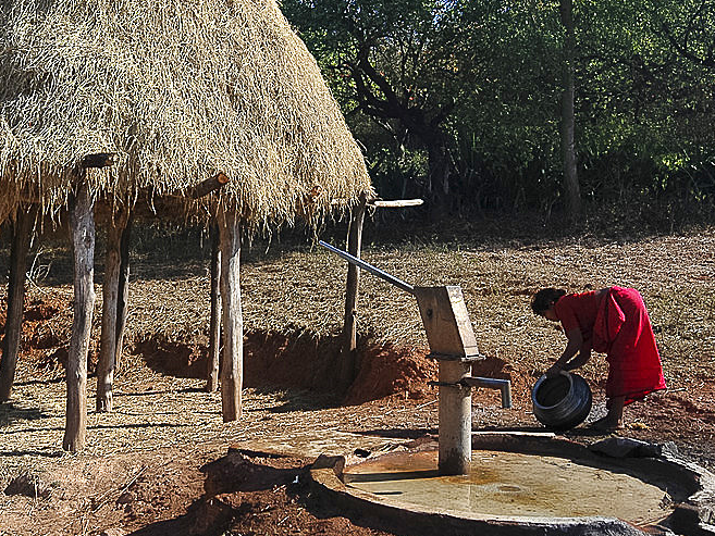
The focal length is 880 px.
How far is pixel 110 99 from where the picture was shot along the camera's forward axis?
5815 millimetres

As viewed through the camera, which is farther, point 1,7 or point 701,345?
point 701,345

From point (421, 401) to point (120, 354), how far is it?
12.0 feet

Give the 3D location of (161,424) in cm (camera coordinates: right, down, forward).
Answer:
(-161, 129, 720)

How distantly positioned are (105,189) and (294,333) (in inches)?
158

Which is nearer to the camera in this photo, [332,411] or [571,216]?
[332,411]

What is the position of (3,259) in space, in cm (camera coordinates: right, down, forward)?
(-623, -15, 1516)

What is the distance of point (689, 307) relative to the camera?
955 cm

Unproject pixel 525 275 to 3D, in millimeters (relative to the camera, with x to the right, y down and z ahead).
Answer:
(2155, 94, 11503)

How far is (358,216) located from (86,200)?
2.84 m

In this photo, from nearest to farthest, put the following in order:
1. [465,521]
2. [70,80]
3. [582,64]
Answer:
[465,521], [70,80], [582,64]

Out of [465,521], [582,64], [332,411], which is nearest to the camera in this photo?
[465,521]

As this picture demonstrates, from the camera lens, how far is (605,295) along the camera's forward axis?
19.9ft

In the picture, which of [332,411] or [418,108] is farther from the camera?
[418,108]

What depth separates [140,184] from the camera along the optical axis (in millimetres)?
5871

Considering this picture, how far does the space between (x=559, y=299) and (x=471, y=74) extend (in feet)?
30.2

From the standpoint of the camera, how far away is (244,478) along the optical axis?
5125mm

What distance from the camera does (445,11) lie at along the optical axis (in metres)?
15.3

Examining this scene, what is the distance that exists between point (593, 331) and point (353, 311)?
2759 mm

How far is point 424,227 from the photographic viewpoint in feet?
50.0

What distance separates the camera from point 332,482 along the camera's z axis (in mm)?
4426

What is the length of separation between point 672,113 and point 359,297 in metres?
8.61

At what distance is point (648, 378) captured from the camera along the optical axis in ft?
20.2
